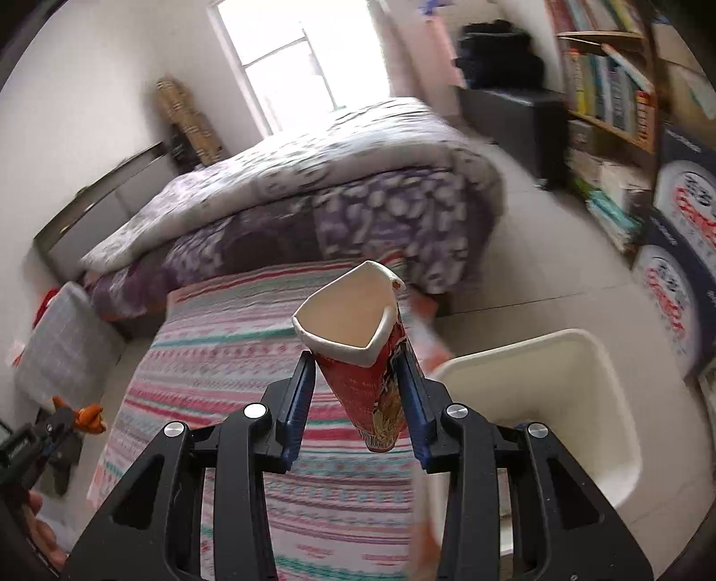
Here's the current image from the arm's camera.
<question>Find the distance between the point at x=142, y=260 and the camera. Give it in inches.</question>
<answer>31 inches.</answer>
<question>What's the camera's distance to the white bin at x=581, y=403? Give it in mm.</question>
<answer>It's 257 millimeters away.</answer>
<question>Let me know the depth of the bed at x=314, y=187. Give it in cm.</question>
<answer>Depth: 54 centimeters.</answer>
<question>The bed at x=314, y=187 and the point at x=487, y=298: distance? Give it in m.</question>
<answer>I'd say 0.50 meters.</answer>
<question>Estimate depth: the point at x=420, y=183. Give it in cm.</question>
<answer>I'd estimate 45 centimeters.</answer>
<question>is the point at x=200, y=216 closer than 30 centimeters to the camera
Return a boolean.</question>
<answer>false</answer>
